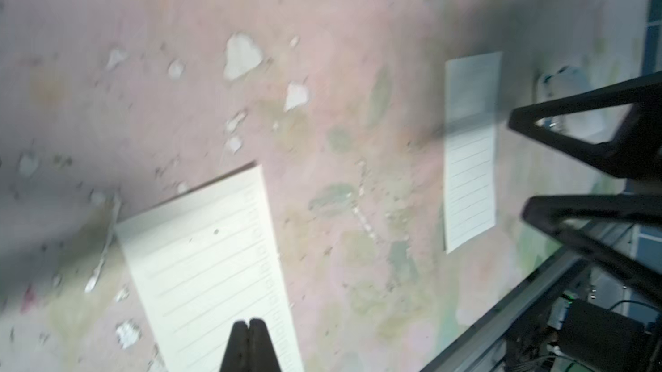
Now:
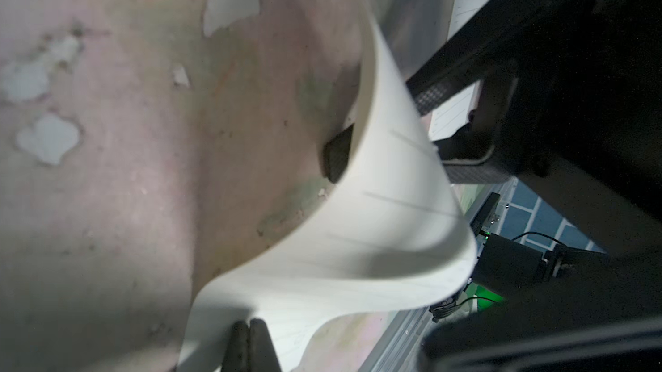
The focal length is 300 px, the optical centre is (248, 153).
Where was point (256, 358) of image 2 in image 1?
on the gripper
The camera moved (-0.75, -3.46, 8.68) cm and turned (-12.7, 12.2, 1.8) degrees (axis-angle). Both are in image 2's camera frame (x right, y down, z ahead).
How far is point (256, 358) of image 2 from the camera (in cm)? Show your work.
Same point in image 1: it moves with the camera, so can't triangulate
Depth ≈ 7.4 cm
